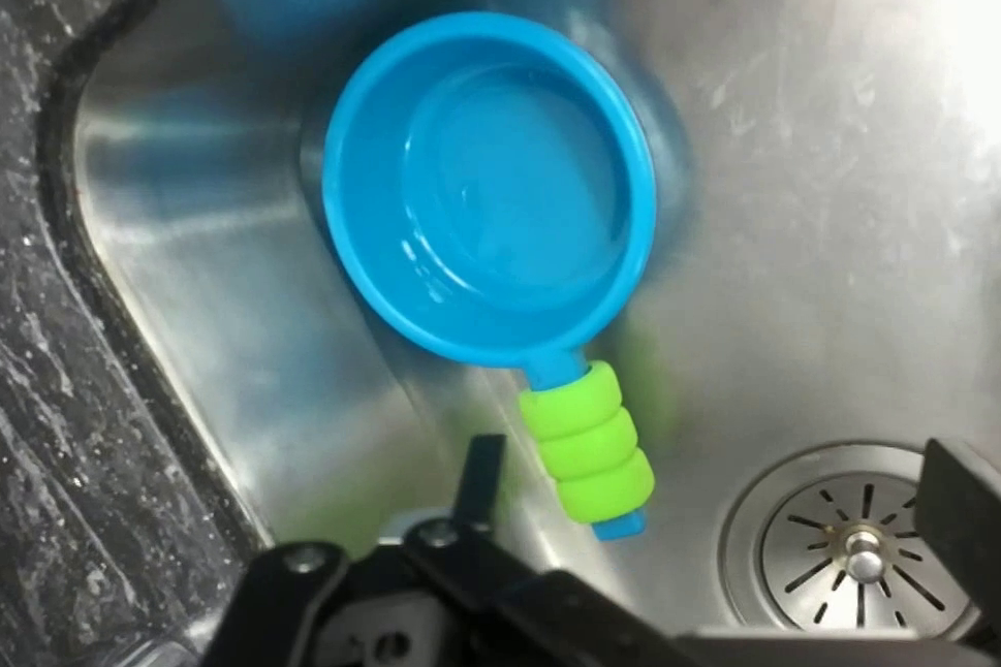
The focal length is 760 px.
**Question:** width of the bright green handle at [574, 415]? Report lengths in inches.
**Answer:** 1.4 in

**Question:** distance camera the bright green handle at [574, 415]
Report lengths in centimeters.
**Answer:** 26.7 cm

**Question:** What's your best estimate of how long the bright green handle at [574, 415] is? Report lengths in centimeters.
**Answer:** 5.2 cm

